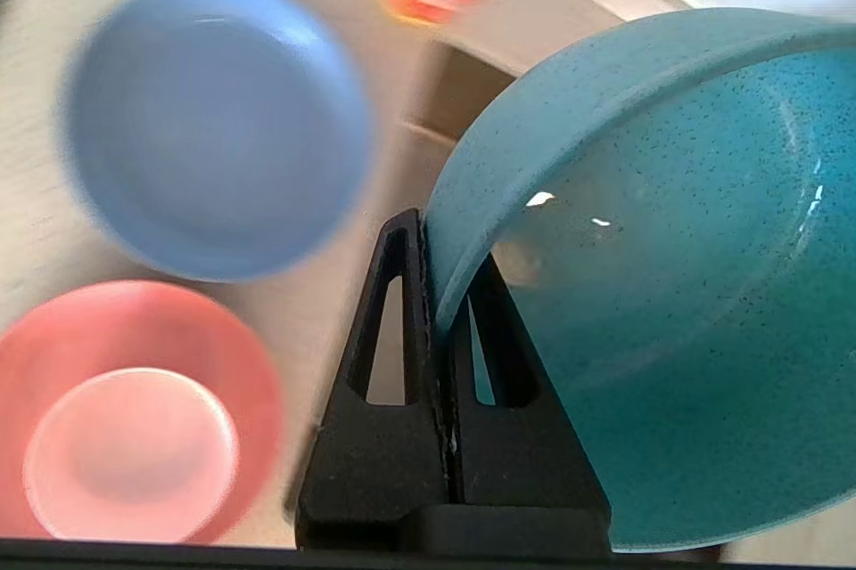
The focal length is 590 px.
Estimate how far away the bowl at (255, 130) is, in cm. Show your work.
True size ≈ 20.0 cm
Edges: (65, 130), (371, 130)
Apparent size = 371 − 65 = 306 px
Distance from the camera = focal length × true size / apparent size = 590 × 20.0 / 306 = 38.6 cm
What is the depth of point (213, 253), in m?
0.40
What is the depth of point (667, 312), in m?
0.16
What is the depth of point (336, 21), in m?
0.43
